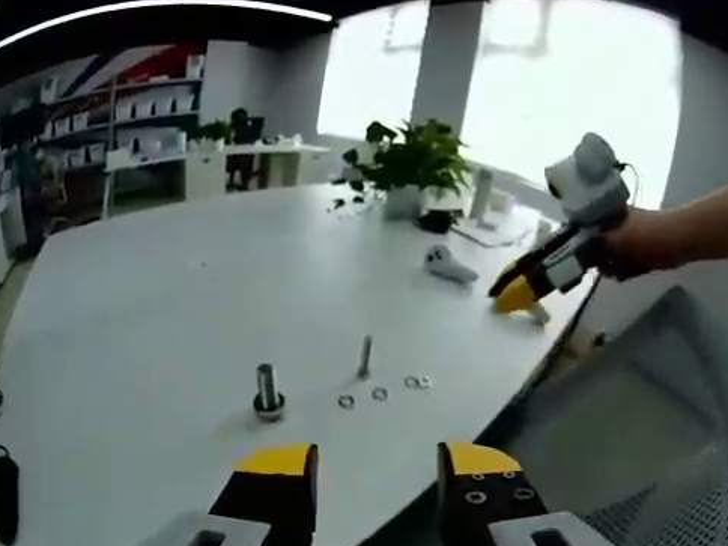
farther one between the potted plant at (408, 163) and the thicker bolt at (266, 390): potted plant
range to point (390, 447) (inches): 12
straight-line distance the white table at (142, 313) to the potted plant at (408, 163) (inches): 34
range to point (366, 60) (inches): 133
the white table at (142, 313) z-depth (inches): 17
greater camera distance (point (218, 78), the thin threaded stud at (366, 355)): point (218, 78)
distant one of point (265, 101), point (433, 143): point (265, 101)
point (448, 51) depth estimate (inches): 93
